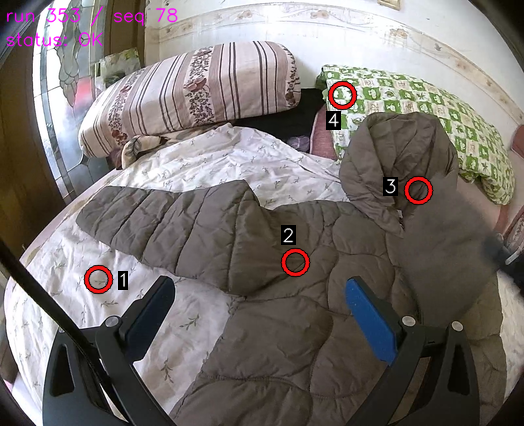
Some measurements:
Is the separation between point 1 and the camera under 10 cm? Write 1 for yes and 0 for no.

0

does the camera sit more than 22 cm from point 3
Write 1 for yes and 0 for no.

1

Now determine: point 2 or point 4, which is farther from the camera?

point 4

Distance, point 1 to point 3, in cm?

62.8

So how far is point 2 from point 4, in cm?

41.4

